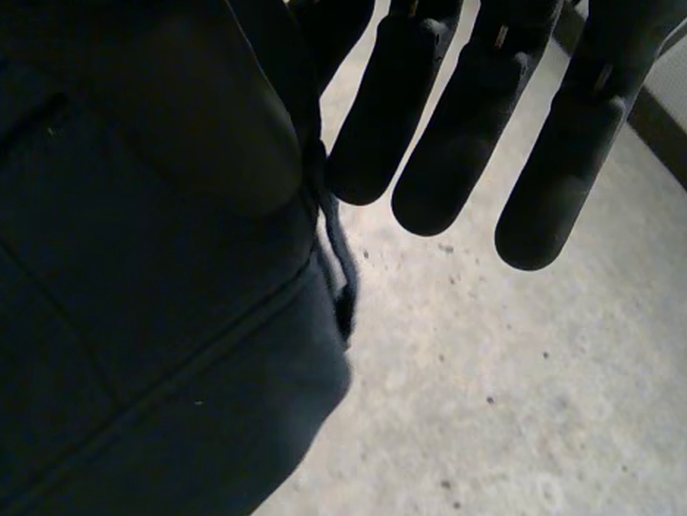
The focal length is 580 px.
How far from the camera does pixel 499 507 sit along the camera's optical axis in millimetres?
653

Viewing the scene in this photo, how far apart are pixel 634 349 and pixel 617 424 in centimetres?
15.4

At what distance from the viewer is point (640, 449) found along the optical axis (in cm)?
80.6

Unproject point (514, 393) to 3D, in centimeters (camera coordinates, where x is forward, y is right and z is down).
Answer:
(74.4, 22.1, 17.4)

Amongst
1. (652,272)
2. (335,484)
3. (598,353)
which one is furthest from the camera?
(652,272)

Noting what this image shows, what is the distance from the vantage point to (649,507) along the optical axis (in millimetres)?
759

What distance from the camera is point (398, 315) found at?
2.363ft

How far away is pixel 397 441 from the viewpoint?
634 mm

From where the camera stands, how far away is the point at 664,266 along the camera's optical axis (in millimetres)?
1072

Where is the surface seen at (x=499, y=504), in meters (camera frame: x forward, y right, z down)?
(0.653, 0.177, 0.280)

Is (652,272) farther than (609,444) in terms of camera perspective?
Yes

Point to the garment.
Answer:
(78, 274)

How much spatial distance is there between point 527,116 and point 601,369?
500mm

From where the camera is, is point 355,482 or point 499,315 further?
point 499,315

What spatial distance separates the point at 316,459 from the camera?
1.916 ft

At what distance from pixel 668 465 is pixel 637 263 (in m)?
0.364

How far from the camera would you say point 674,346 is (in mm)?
964

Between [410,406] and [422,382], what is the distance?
3.6 centimetres
